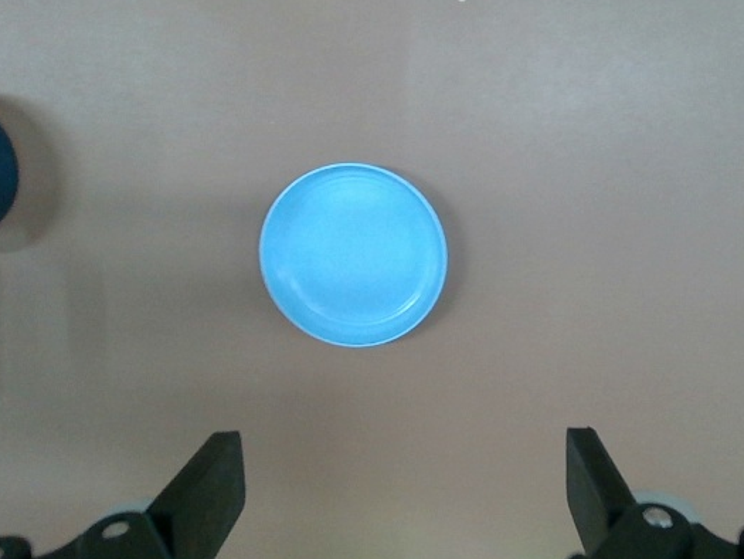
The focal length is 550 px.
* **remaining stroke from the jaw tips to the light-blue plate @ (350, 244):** 43 cm
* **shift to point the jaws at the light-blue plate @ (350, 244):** 8 cm to the left, 0 cm up
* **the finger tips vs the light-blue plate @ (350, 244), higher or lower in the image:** lower
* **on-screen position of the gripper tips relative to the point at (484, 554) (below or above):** above
